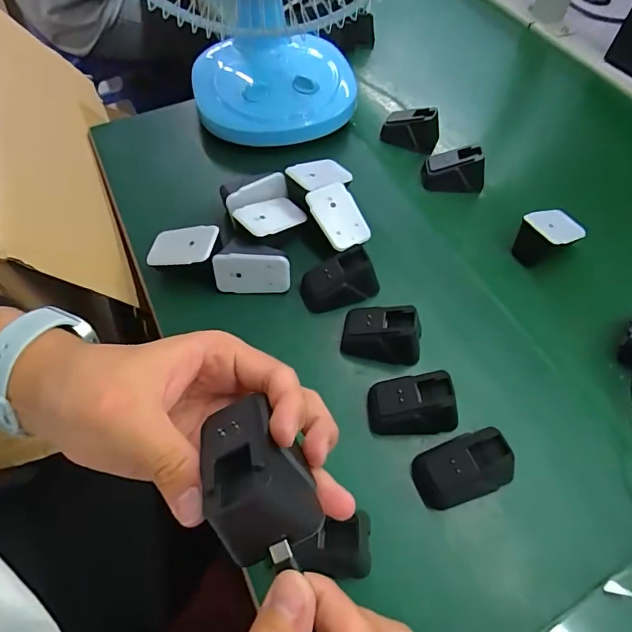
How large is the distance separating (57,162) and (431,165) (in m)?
0.422

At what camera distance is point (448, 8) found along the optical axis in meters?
0.816

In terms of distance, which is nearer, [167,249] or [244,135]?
[167,249]

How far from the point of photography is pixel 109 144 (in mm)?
588

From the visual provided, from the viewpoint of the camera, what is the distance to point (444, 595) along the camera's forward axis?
1.023 ft

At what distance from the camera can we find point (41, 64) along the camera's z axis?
623mm

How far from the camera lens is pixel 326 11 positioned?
0.456 meters

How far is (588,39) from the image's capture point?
2.272 ft

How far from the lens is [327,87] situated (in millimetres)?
545

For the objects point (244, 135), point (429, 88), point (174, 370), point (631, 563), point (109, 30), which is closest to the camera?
point (174, 370)

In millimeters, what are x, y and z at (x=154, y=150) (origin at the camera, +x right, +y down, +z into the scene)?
(-205, -210, 574)

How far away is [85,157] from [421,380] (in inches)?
18.40

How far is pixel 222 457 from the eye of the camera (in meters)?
0.190

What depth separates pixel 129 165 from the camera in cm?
57.5

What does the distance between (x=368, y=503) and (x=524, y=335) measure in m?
0.215

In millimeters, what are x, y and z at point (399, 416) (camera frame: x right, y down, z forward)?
(64, 77, 350)

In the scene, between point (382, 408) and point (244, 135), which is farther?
point (244, 135)

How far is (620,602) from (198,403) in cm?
30.7

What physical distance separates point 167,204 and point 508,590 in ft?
1.685

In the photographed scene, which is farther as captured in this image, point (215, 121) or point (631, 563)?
point (215, 121)

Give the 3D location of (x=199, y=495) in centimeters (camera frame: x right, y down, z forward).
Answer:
(-5.0, 7.7, 19.4)

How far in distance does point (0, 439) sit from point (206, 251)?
0.825ft

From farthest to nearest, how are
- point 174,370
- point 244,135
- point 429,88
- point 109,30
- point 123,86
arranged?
point 123,86 → point 109,30 → point 429,88 → point 244,135 → point 174,370
